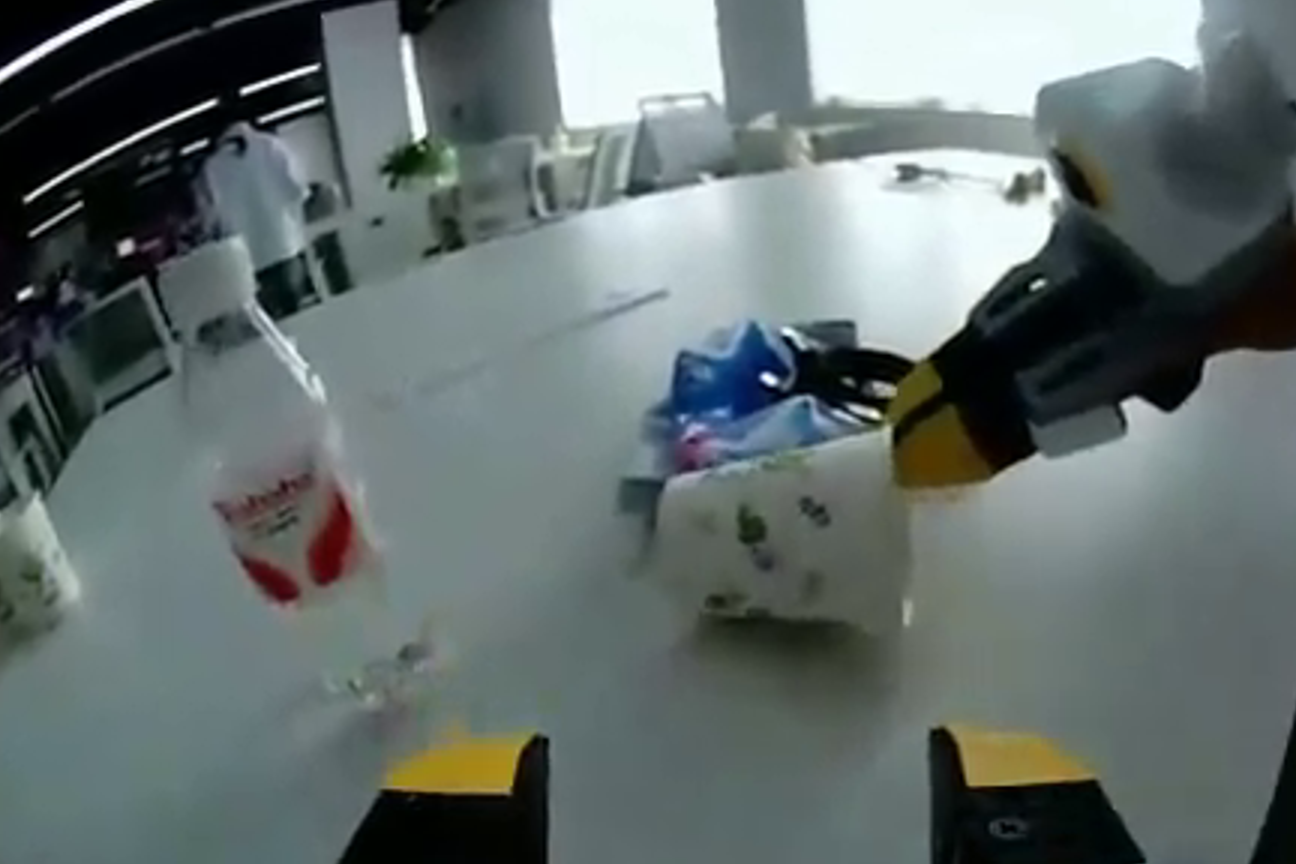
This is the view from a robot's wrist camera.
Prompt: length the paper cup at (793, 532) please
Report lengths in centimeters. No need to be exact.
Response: 9 centimeters

